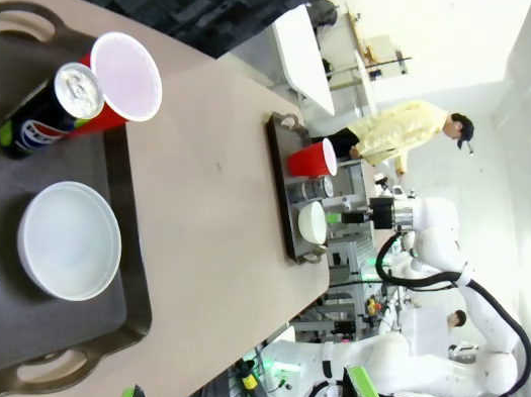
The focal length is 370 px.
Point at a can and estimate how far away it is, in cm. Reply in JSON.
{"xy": [69, 98], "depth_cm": 26.8}
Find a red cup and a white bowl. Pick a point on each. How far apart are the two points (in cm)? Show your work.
Red cup: pixel (316, 161), depth ≈ 94.4 cm
White bowl: pixel (69, 241), depth ≈ 37.2 cm
Gap across the image ≈ 47.7 cm
Depth gap = 94.4 - 37.2 = 57.2 cm
Distance = sqrt(gap across the image^2 + depth gap^2) = sqrt(47.7^2 + 57.2^2) = 74.5 cm
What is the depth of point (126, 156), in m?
0.446
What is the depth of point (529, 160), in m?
2.973
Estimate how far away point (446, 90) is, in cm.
345.5
